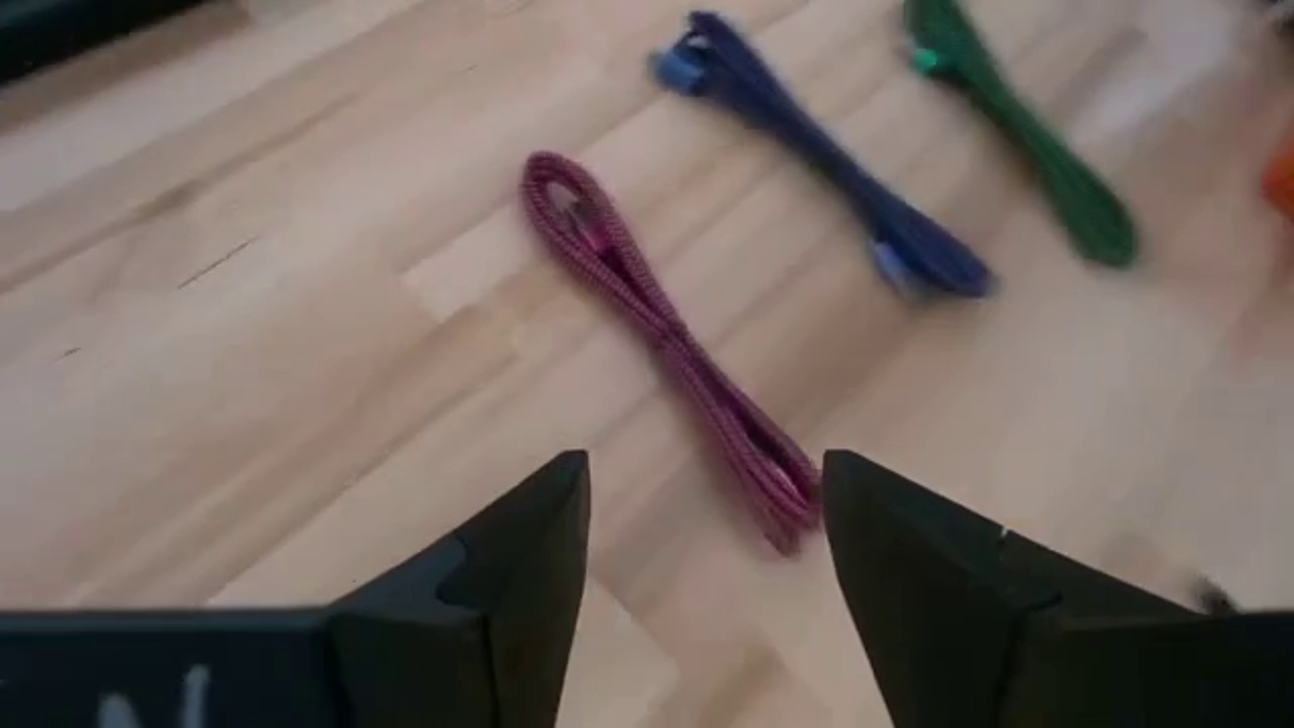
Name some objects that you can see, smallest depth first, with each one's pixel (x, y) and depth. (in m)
blue cord bundle: [712, 61]; 0.274 m
green cord bundle: [949, 47]; 0.310 m

